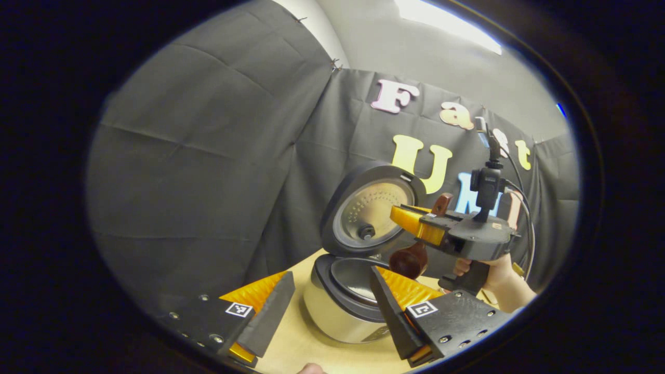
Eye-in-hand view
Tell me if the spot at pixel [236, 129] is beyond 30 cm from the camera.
Yep

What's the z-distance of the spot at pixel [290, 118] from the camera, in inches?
34.3 in

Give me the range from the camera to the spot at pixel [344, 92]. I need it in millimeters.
1037 mm

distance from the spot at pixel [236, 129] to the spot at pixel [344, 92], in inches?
33.7 in

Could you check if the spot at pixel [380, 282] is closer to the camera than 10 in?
Yep

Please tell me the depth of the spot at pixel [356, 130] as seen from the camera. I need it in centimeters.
98.6 cm

